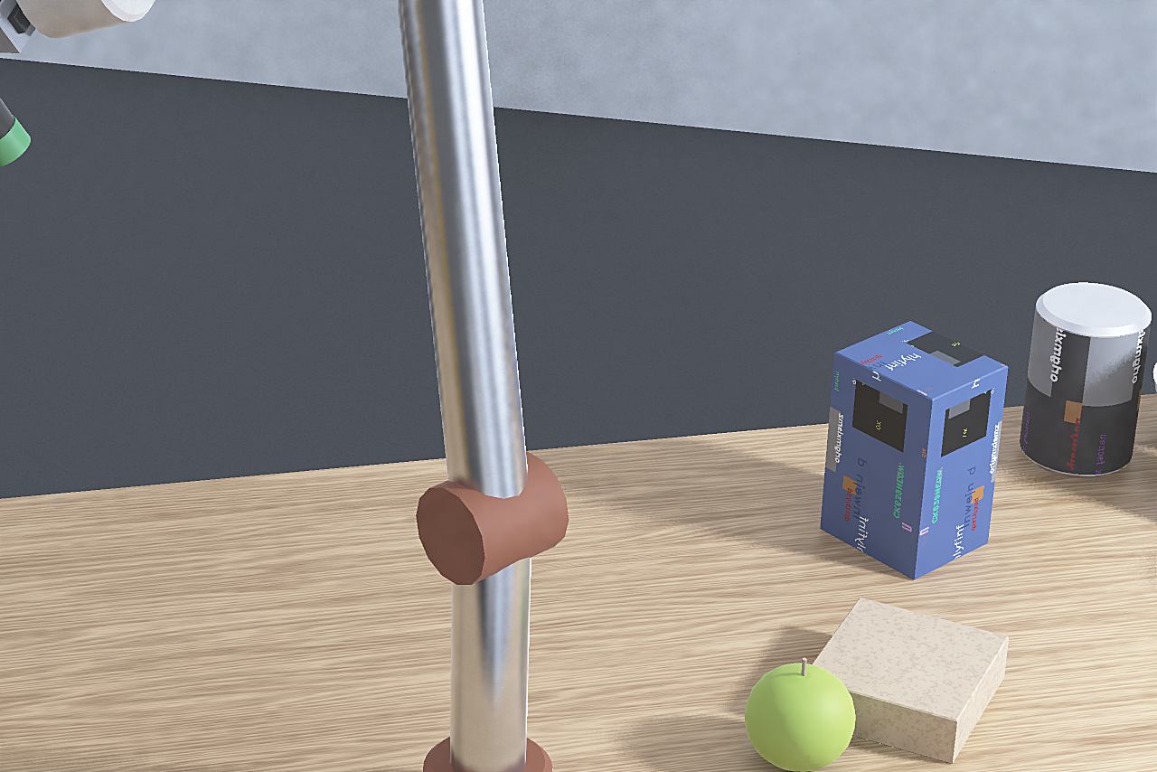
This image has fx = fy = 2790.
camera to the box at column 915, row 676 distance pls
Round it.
1.6 meters
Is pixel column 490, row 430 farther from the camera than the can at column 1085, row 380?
no
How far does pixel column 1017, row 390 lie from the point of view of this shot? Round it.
3.7 meters
